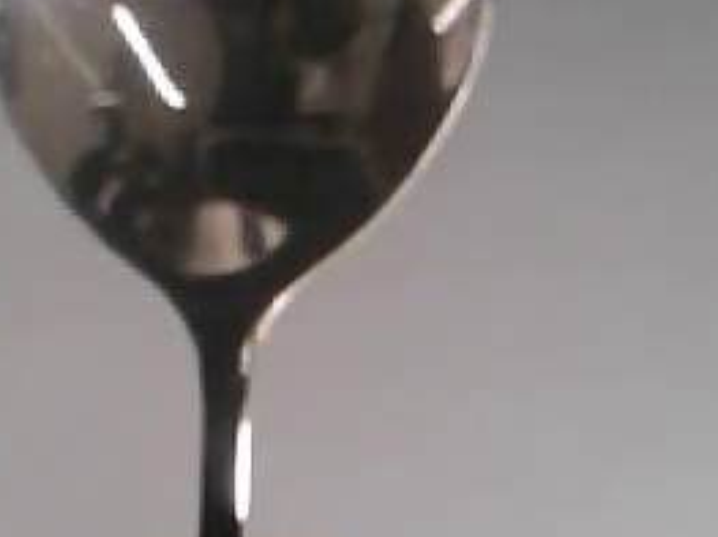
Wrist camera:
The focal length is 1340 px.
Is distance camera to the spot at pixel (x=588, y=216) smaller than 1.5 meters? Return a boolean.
True
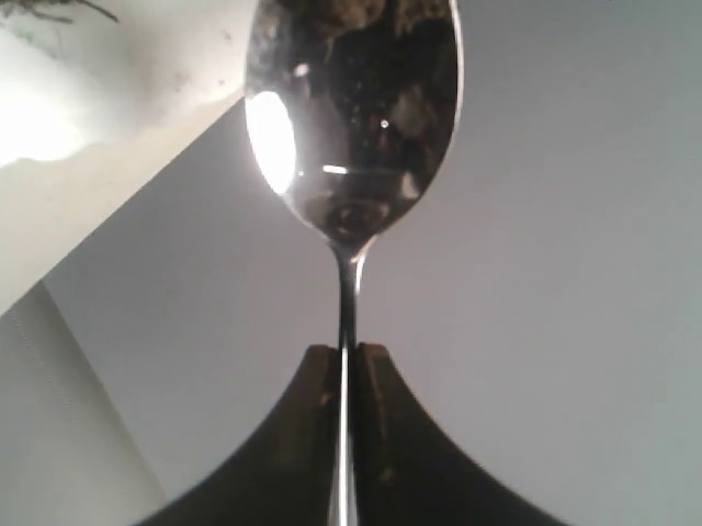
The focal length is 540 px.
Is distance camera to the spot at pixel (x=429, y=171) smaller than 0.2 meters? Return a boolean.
True
